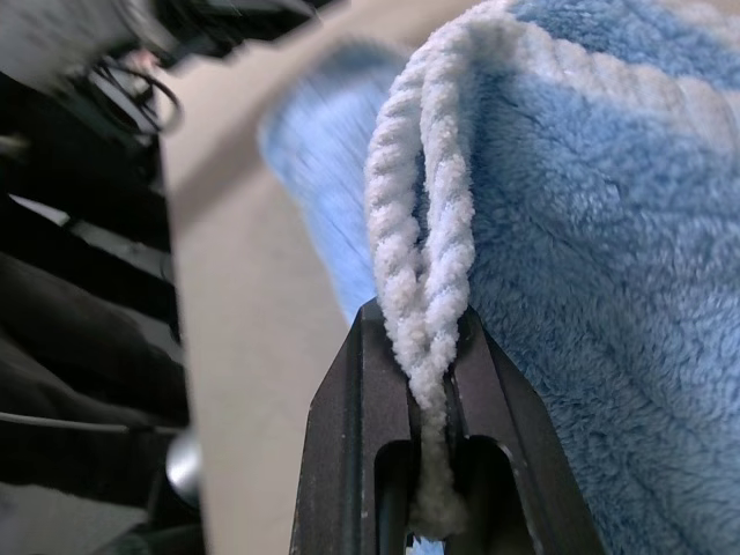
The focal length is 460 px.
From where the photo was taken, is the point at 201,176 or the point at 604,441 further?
the point at 201,176

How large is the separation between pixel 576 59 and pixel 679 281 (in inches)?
1.77

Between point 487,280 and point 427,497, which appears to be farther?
point 487,280

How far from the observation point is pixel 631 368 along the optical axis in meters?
0.083

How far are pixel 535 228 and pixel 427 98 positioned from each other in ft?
0.110

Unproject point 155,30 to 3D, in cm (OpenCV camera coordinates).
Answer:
(-10.0, -11.8, 21.6)

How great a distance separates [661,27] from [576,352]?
0.224ft

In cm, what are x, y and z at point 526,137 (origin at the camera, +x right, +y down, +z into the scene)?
(3.2, -2.7, 8.8)

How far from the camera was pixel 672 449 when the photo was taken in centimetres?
7.8

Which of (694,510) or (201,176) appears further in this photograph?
(201,176)

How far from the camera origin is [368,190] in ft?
0.262

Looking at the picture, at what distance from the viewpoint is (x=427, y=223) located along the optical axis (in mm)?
75

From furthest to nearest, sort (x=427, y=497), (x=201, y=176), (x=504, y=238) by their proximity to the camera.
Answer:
(x=201, y=176)
(x=504, y=238)
(x=427, y=497)

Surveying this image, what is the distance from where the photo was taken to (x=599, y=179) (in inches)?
3.24

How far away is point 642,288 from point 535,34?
0.170ft

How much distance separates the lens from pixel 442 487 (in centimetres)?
6.3

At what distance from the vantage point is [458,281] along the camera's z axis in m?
0.069

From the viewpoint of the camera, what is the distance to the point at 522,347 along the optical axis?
0.090 m

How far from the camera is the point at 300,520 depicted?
0.055 metres

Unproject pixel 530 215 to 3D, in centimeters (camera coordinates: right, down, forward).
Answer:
(3.3, -1.2, 9.1)

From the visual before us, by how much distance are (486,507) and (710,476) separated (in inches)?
1.74

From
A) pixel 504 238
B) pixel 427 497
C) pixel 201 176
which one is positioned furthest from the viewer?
pixel 201 176
